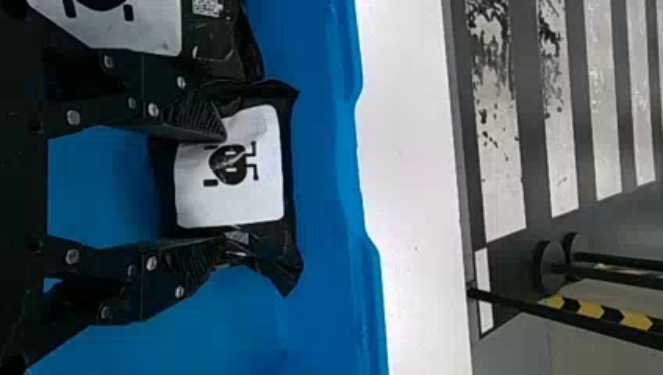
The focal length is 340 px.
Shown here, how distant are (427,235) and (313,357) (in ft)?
0.522

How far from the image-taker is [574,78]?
2.324 meters

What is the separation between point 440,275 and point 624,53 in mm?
3754

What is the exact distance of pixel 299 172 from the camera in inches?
7.89

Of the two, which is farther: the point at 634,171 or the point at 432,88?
the point at 634,171

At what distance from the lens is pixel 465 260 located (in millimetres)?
1587

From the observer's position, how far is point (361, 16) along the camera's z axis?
27.6cm

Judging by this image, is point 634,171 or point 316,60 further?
point 634,171

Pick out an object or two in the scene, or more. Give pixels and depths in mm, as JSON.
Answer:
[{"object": "white-labelled black plastic packet", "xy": [261, 175], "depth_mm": 189}]

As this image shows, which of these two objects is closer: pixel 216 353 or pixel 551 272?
pixel 216 353

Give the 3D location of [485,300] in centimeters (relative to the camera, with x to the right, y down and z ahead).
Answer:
(68.8, 51.5, 150.8)

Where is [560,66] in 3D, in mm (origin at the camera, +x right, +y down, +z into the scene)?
(1502, -790, 2202)

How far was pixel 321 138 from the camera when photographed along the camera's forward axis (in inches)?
7.29

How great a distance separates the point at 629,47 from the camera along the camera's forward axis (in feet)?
9.759

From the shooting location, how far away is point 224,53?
6.98 inches

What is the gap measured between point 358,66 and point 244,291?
0.155 m

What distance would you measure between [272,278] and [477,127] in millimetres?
1681

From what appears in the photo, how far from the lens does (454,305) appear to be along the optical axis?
33.3cm
